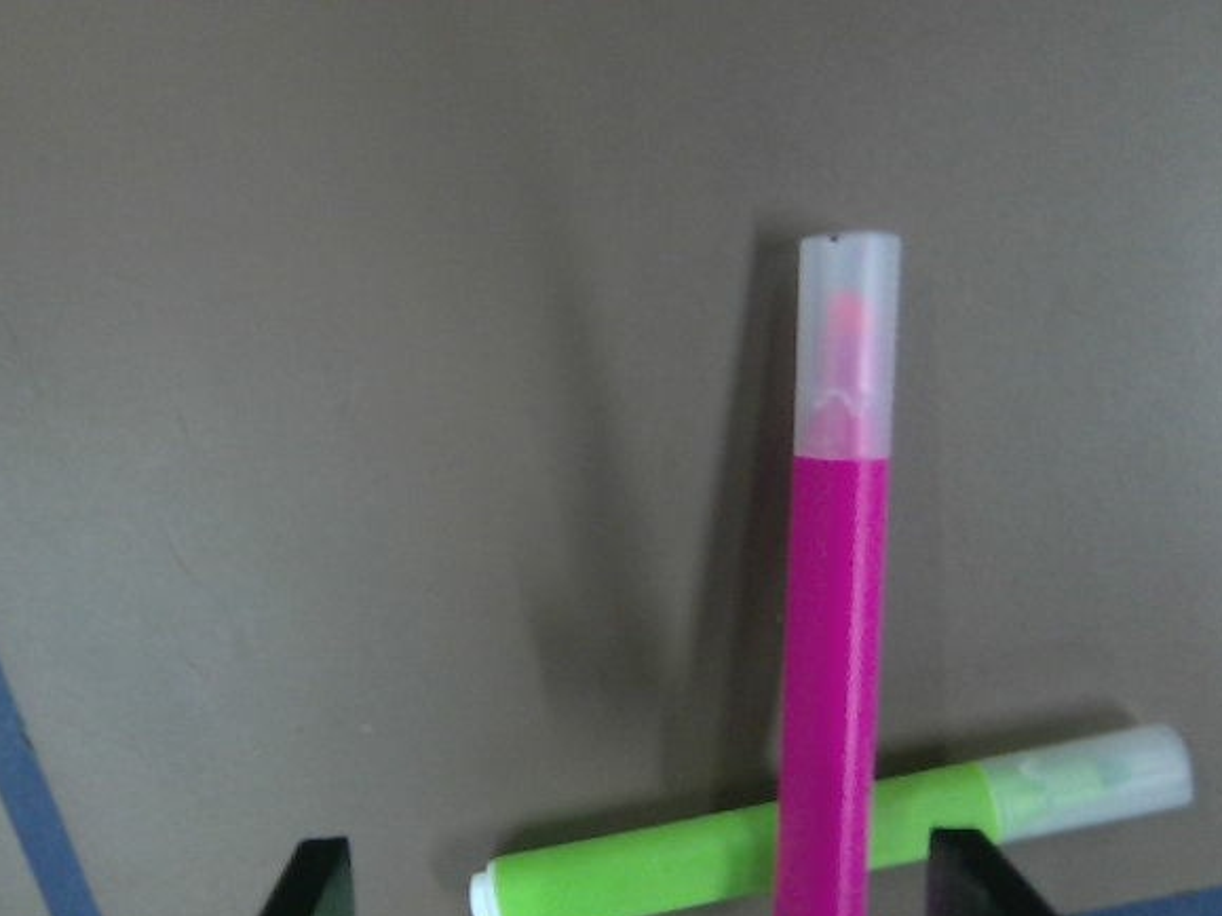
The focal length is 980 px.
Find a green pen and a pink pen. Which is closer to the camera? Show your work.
Green pen: pixel (1113, 777), depth ≈ 17.7 cm
Pink pen: pixel (849, 271), depth ≈ 15.5 cm
Compare the depths: 15.5 < 17.7
Closer to the camera: pink pen
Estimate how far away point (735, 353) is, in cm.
17.0
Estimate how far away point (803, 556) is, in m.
0.162
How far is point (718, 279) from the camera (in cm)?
16.6
